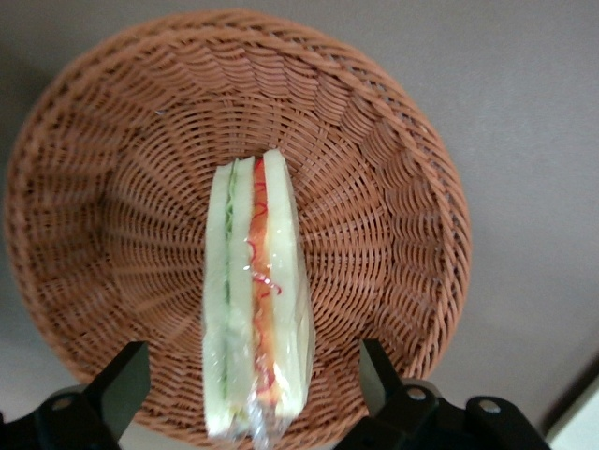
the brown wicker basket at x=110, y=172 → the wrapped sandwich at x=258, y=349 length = 18 centimeters.
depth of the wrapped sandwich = 17 centimeters.
